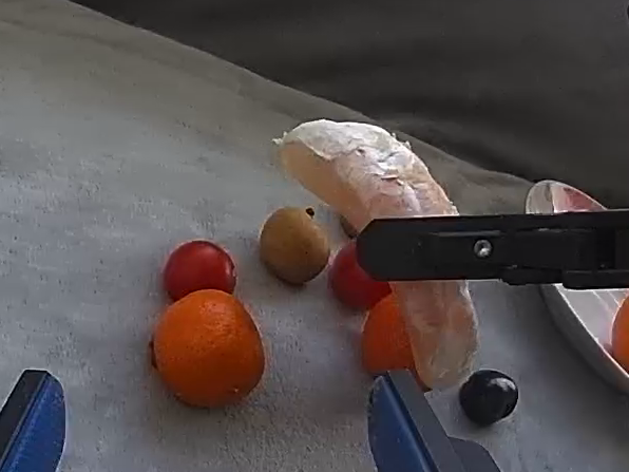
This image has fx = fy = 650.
The span of the large orange at pixel [209, 354] from edge to edge is 0.03 m.
The distance between the lens and the large orange at pixel [209, 354] is 0.19 m.
